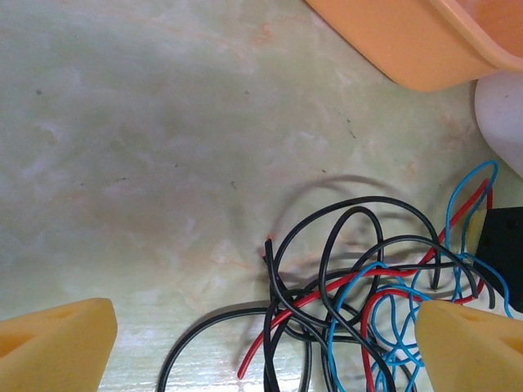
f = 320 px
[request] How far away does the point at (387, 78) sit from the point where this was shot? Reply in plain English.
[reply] The distance between the lens and the point at (387, 78) is 199mm.
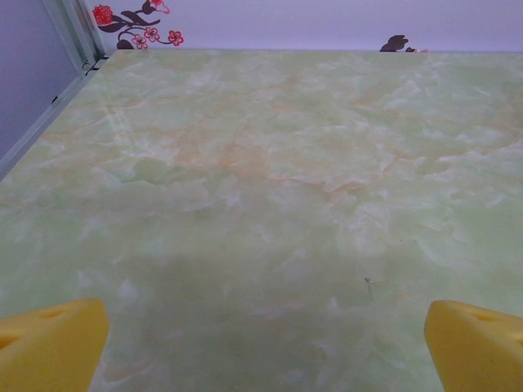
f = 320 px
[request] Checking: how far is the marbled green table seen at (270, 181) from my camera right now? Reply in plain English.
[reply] The distance from the camera to the marbled green table seen at (270, 181) is 236mm.
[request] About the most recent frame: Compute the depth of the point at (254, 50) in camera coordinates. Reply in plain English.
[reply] In camera coordinates, the point at (254, 50) has a depth of 383mm.
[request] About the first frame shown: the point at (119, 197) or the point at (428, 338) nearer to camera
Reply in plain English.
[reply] Of the two, the point at (119, 197) and the point at (428, 338), the one nearest the camera is the point at (428, 338).
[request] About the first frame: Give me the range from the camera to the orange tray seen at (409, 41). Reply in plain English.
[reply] From where the picture was taken, the orange tray seen at (409, 41) is about 157mm away.
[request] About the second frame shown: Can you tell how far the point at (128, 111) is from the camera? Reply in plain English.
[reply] From where the picture was taken, the point at (128, 111) is about 302mm away.
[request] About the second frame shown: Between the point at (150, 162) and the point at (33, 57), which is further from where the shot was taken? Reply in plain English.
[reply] Between the point at (150, 162) and the point at (33, 57), the one that lies farther from the camera is the point at (33, 57).
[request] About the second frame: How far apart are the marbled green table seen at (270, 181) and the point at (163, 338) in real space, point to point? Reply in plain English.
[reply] The distance of the marbled green table seen at (270, 181) from the point at (163, 338) is about 125mm.
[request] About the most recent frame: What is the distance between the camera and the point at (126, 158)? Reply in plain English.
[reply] The point at (126, 158) sits 258mm from the camera.
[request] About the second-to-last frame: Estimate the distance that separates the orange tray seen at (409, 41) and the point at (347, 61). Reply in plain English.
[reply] From the orange tray seen at (409, 41) to the point at (347, 61) it is 38mm.
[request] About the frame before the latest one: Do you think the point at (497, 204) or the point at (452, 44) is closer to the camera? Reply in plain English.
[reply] Comparing the point at (497, 204) and the point at (452, 44), the smaller distance from the camera belongs to the point at (452, 44).
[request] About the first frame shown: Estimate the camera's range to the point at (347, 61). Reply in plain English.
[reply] The point at (347, 61) has a depth from the camera of 189mm.
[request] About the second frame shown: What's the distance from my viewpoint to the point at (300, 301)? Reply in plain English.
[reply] Relative to the camera, the point at (300, 301) sits at a depth of 175mm.
